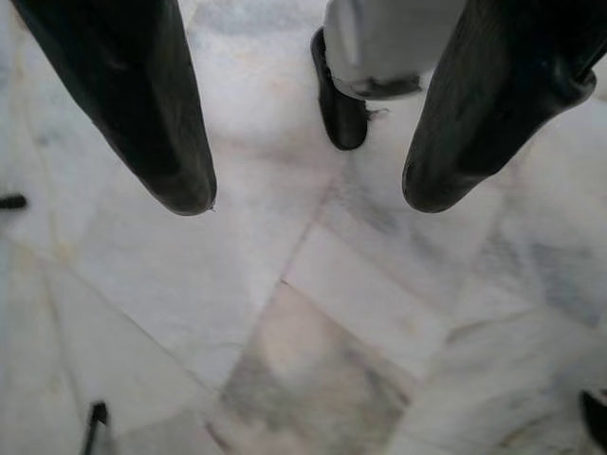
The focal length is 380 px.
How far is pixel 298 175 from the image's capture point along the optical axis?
0.609 meters

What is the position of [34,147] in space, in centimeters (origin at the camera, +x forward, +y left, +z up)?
(60.4, 42.8, 13.5)

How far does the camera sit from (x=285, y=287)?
619 mm

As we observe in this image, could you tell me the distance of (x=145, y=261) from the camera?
0.621 m

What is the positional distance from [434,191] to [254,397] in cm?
61.7

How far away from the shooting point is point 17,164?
60.2 centimetres

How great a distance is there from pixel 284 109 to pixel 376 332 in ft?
1.272

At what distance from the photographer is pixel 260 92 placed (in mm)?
590

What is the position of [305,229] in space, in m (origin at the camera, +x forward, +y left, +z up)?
(0.615, -0.006, 0.004)

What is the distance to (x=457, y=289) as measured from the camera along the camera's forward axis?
62.0cm

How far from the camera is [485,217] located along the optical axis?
2.010 feet

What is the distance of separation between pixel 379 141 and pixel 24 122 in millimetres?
566

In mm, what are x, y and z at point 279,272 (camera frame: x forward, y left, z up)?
(618, 37, -66)

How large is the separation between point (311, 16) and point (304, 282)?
1.378ft

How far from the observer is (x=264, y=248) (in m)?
0.616

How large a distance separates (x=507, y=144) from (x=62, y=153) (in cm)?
70.2

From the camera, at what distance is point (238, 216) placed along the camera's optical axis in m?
0.612

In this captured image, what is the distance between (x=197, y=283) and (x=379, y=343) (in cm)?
31.4
